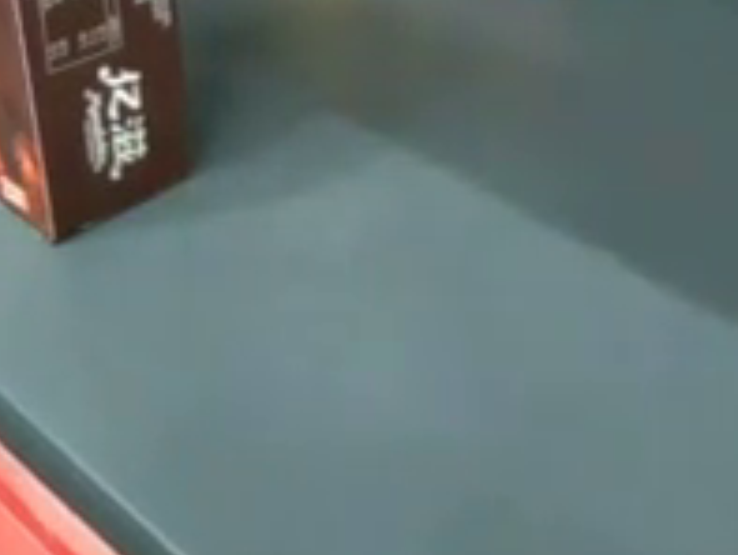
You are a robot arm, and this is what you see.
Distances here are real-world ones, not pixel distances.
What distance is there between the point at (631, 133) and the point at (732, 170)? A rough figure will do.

3 cm

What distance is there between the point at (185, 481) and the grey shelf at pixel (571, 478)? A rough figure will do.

8 cm

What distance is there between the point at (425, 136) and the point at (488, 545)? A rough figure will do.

14 cm

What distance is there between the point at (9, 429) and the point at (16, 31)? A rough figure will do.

9 cm

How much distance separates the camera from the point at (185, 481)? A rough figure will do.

25 cm

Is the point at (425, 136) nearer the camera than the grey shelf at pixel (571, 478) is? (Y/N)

N

